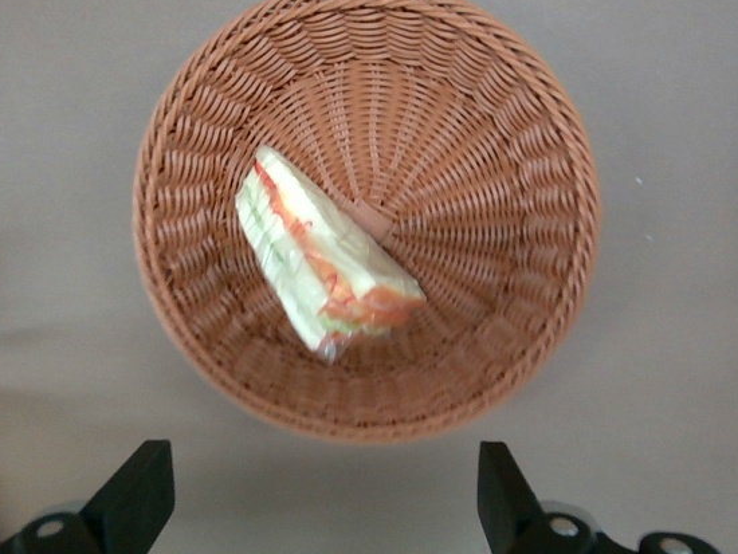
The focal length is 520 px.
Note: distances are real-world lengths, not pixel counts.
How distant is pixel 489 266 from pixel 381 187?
9.4cm

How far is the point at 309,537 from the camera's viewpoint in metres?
0.448

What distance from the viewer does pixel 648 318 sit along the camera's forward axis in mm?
392

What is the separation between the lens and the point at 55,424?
42.7cm

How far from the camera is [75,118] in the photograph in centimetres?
36.7

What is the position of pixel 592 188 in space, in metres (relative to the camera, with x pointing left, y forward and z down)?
(-0.134, 0.312, -0.053)

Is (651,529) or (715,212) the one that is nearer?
(715,212)

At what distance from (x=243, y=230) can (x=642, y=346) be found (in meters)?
0.312

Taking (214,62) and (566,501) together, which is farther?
(566,501)

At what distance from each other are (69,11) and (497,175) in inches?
12.15

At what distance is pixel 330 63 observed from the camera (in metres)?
0.342

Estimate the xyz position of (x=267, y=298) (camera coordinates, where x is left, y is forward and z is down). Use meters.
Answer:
(0.075, 0.383, 0.016)

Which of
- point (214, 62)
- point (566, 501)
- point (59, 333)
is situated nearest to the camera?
point (214, 62)

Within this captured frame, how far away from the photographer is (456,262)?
14.41 inches

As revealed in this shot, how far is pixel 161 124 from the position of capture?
1.030ft

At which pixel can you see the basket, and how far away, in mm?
[498, 128], 343 mm

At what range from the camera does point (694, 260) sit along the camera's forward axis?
381 millimetres

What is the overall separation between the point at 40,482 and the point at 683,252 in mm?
550
